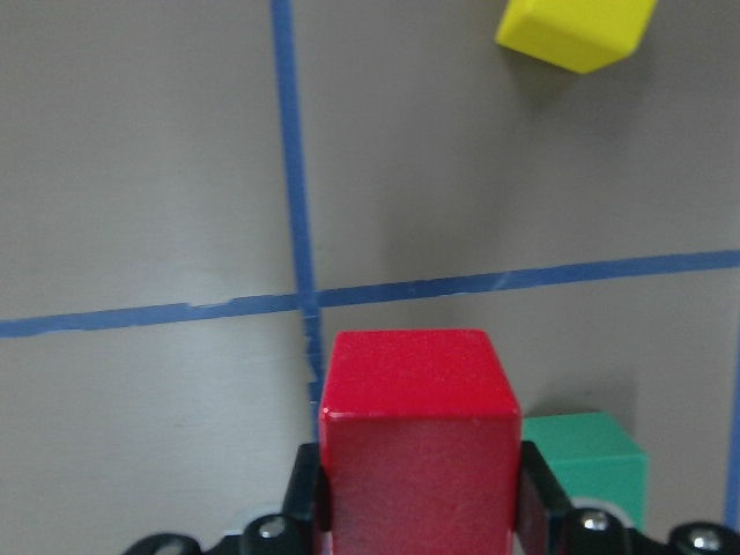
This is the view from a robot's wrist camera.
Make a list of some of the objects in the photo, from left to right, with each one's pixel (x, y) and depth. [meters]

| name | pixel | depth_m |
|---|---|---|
| yellow cube | [578, 36] | 0.217 |
| green cube | [590, 456] | 0.258 |

